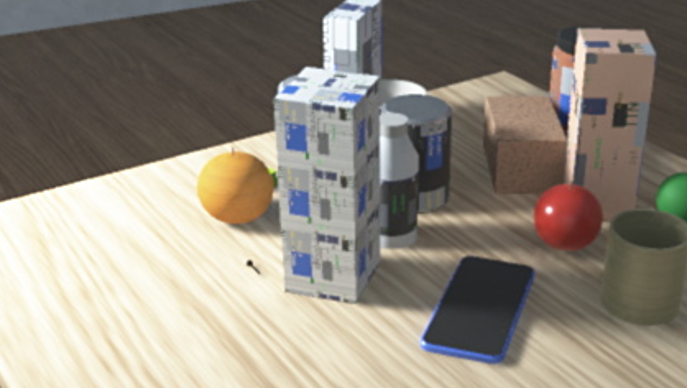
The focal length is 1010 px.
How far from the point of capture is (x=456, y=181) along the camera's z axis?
1134 mm

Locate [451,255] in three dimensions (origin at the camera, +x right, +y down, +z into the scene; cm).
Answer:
(10.7, 6.1, 99.6)

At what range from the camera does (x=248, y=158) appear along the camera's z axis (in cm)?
103.8

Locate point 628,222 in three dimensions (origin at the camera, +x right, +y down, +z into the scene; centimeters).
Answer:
(26.4, 2.7, 91.3)

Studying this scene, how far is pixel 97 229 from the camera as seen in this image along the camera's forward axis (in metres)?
1.057

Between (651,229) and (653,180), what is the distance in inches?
8.99

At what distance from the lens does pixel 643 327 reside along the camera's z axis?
0.882 meters

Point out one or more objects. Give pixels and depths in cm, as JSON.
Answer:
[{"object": "phone", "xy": [479, 309], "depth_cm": 89.9}, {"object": "box", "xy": [523, 145], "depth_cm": 107.7}, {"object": "ball", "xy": [684, 196], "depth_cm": 100.3}]

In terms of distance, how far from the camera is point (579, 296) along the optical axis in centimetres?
92.7

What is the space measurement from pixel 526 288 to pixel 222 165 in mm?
328

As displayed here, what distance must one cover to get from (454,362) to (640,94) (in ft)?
1.106

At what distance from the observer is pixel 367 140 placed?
0.885 m

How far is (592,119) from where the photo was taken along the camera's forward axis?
3.254ft

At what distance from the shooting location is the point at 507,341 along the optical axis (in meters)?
0.858
